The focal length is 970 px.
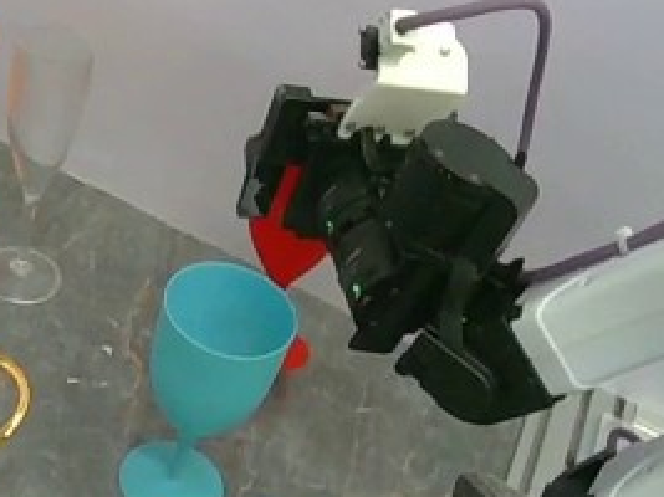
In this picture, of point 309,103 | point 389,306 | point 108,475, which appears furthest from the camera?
point 108,475

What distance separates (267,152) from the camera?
61.9 cm

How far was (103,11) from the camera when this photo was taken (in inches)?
34.57

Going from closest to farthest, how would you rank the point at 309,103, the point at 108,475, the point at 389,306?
the point at 389,306 < the point at 309,103 < the point at 108,475

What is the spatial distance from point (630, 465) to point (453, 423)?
271 millimetres

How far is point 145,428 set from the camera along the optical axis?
69.0 cm

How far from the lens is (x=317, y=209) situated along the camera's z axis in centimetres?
63.5

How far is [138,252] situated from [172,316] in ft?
1.045

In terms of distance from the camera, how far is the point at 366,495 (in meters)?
0.712

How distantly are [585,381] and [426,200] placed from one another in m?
0.124

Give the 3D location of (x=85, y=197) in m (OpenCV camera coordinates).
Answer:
(-0.229, -0.047, 0.891)

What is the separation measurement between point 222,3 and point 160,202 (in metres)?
0.193

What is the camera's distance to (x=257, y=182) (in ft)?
2.102

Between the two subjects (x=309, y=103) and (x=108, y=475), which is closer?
(x=309, y=103)

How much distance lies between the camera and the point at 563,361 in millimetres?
519

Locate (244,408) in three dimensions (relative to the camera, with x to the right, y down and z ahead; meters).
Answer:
(-0.053, 0.097, 0.580)

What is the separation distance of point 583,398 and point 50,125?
0.517 m

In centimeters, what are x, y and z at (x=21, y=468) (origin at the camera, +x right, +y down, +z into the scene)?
(-21.0, 14.8, 62.4)

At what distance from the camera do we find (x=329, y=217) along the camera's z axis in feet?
1.972

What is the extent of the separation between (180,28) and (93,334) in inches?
11.25

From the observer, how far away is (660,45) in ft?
2.474
